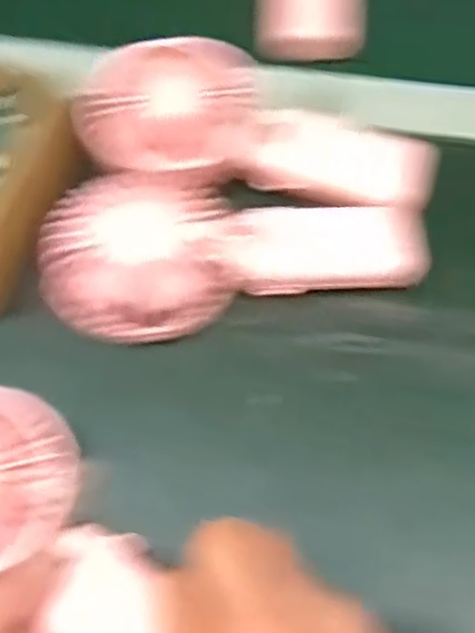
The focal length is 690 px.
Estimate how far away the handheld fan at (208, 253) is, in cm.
36.6
